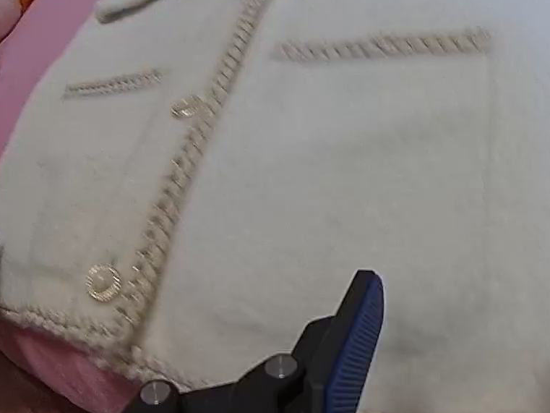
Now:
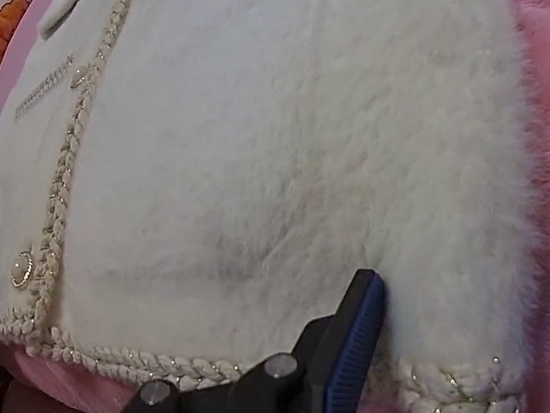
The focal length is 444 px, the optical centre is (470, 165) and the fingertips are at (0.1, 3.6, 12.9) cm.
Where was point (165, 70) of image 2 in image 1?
[321, 158]
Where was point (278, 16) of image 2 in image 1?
[454, 160]
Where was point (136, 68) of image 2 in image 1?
[276, 137]
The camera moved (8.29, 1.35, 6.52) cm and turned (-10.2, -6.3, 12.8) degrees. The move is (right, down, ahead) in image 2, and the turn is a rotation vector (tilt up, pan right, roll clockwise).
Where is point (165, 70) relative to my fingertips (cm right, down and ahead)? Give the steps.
Match in image 1: (321, 158)
Lens distortion: too large to triangulate
Depth by eye ≈ 16.2 cm
Right of the camera ≈ -13.7 cm
Down from the camera ≈ -4.3 cm
From the fingertips = (right, down, depth) - fingertips = (-13.7, -4.3, 16.2) - (0.1, 3.6, 12.9) = (-13.8, -7.9, 3.3) cm
Is that point where the fingertips would close? no
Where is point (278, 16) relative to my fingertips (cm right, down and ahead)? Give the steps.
Match in image 1: (454, 160)
Lens distortion: too large to triangulate
Depth by eye ≈ 14.8 cm
Right of the camera ≈ -7.2 cm
Down from the camera ≈ -5.6 cm
From the fingertips = (right, down, depth) - fingertips = (-7.2, -5.6, 14.8) - (0.1, 3.6, 12.9) = (-7.3, -9.2, 1.9) cm
Is that point where the fingertips would close? no
